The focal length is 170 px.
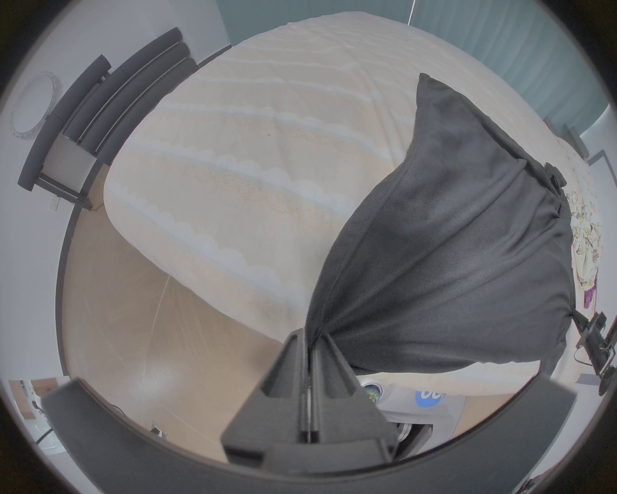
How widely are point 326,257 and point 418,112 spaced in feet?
0.719

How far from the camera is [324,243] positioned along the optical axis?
120 millimetres

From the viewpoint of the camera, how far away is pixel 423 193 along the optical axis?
11.9 cm

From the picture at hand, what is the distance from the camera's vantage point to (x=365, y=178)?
0.130 metres

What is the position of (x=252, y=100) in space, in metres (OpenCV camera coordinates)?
(-0.067, -0.177, 0.156)

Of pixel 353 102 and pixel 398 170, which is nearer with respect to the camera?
pixel 398 170

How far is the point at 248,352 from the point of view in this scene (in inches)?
19.29

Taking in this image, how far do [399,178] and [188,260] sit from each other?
0.630ft

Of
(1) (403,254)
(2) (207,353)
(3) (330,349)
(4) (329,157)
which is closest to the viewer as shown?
(3) (330,349)

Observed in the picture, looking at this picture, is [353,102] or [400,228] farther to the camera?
[353,102]

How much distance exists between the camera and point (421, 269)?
112 mm

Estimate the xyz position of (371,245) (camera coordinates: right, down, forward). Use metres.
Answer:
(0.046, -0.001, 0.115)

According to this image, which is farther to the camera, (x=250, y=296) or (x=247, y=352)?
(x=247, y=352)

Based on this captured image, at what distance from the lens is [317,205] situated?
0.412ft

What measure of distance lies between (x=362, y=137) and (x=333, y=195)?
2.91 inches

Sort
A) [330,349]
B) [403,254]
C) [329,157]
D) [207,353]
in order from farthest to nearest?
[207,353] → [329,157] → [403,254] → [330,349]

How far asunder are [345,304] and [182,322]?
2.240ft

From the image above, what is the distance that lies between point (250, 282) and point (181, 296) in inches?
24.35

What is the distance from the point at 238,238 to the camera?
12.3 cm

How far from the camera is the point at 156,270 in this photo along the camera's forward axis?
553mm

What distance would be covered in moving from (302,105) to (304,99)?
0.014 metres

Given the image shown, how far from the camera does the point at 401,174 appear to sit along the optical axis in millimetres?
125

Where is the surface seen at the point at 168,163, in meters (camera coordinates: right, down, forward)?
(-0.157, -0.093, 0.142)
